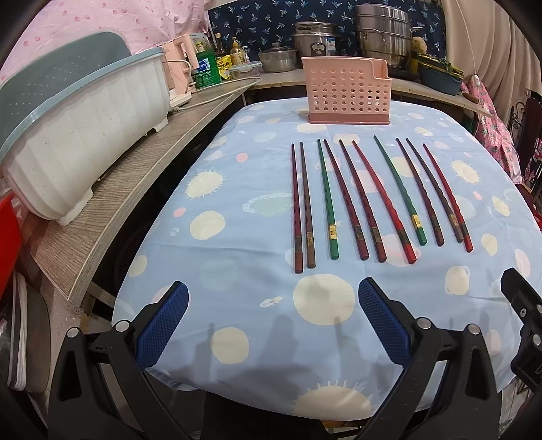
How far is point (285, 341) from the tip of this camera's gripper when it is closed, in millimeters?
67

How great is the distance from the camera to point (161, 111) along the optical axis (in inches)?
13.80

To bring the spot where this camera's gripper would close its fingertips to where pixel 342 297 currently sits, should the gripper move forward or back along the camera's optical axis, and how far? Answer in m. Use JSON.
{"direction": "forward", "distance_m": 0.035}

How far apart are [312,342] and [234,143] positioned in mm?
361

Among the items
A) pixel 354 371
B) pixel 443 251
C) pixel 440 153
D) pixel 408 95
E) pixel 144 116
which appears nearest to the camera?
pixel 354 371

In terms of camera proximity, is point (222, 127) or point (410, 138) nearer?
point (410, 138)

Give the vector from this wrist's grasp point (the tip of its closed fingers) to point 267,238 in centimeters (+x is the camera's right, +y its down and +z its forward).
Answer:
(-0.5, -1.5, 9.3)

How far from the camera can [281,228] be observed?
22.8 centimetres

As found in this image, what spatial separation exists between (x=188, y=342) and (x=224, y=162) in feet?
0.921

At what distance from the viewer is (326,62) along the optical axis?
0.982ft

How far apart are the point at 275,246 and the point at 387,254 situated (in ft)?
0.377

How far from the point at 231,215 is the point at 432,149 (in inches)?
14.79

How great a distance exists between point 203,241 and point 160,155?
16.2 centimetres

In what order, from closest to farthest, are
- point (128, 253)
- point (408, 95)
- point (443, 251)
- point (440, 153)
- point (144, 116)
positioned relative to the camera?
point (443, 251)
point (440, 153)
point (144, 116)
point (128, 253)
point (408, 95)

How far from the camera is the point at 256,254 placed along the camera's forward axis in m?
0.211

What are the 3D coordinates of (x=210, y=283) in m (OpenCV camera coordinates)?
(-0.061, 0.064, 0.195)

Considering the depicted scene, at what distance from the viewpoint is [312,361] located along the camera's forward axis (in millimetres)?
132

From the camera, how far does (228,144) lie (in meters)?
0.389

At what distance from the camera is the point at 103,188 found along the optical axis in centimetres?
25.4

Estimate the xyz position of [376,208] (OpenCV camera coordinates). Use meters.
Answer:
(0.124, -0.013, 0.224)

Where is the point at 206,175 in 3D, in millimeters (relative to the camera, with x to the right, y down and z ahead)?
(-107, -73, 327)

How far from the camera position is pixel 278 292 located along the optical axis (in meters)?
0.180

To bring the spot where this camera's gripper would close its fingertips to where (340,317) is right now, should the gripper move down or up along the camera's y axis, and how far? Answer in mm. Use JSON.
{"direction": "down", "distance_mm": 47}

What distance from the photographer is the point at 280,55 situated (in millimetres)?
723

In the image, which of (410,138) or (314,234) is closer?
(314,234)

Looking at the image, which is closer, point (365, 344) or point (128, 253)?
point (365, 344)

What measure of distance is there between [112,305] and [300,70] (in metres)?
1.057
